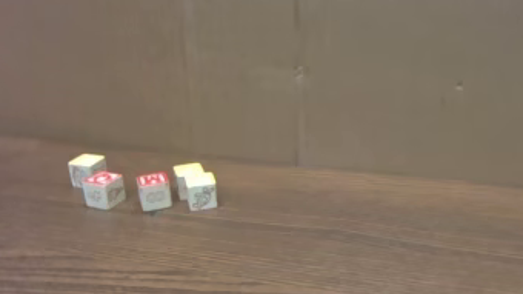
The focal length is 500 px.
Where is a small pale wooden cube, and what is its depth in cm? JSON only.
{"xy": [105, 183], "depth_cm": 52.8}
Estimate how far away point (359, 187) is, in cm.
60.1
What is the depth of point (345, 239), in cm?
49.3
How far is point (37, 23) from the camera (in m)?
0.66
